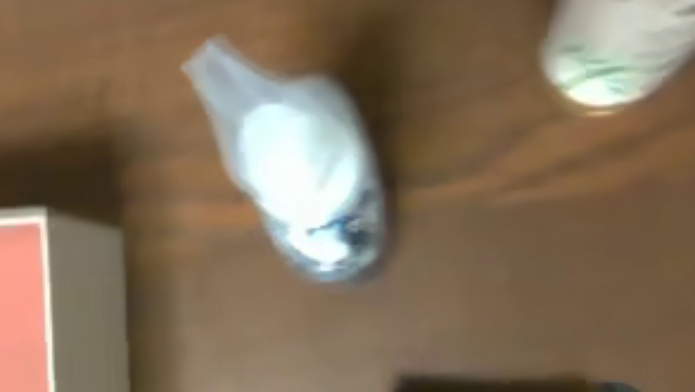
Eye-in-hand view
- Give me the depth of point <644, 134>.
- approximately 38.6 cm
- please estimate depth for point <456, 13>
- approximately 40.3 cm
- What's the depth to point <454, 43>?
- approximately 40.1 cm
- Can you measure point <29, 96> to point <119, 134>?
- approximately 6.3 cm
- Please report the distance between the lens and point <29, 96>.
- approximately 42.2 cm
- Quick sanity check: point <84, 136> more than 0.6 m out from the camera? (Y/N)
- N
